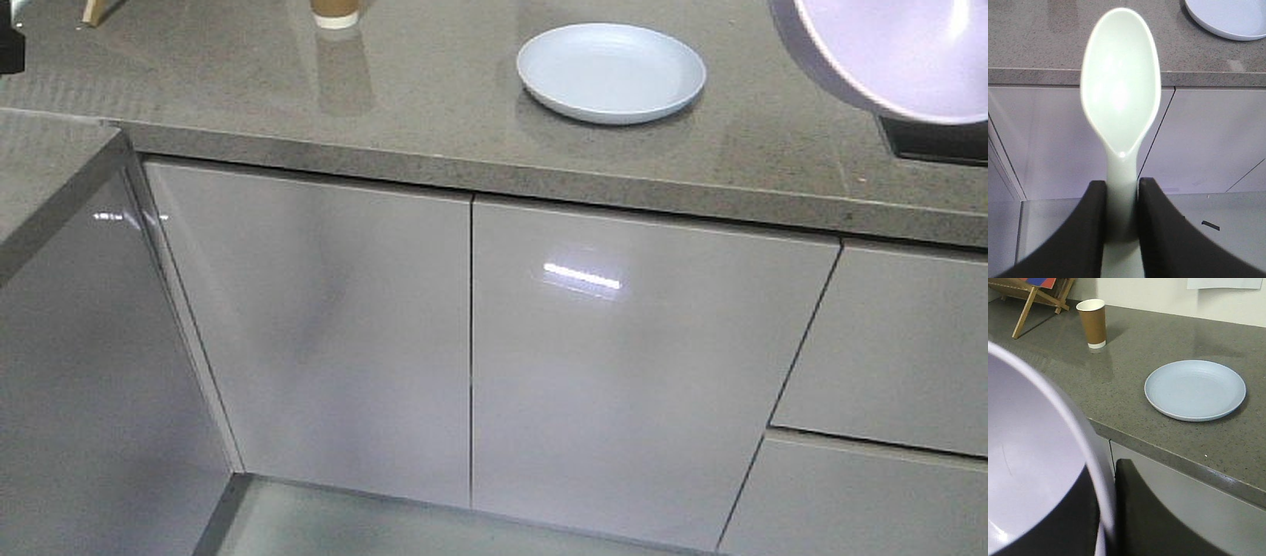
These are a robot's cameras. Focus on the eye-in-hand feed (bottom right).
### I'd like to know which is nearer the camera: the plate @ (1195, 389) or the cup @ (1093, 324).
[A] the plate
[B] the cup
A

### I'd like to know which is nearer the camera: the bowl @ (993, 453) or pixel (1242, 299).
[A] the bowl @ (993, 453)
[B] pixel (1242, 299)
A

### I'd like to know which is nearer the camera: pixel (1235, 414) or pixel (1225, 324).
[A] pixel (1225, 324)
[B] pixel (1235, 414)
B

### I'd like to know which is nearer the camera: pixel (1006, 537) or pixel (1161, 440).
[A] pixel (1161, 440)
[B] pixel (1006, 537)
B

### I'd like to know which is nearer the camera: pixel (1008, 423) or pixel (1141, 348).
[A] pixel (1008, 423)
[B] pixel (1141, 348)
A

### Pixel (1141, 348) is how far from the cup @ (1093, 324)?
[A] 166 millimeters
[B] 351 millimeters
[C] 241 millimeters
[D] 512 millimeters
A

